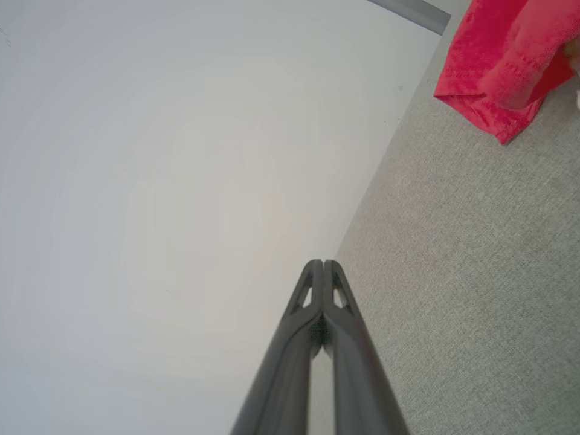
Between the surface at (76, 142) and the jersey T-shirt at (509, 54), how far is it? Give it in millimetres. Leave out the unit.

662

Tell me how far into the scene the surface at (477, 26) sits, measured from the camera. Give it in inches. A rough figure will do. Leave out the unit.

7

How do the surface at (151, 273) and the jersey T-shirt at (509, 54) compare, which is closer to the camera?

jersey T-shirt at (509, 54)

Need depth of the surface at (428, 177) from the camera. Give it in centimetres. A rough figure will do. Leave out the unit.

26

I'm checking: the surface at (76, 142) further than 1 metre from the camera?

no

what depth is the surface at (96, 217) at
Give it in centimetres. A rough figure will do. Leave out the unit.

60

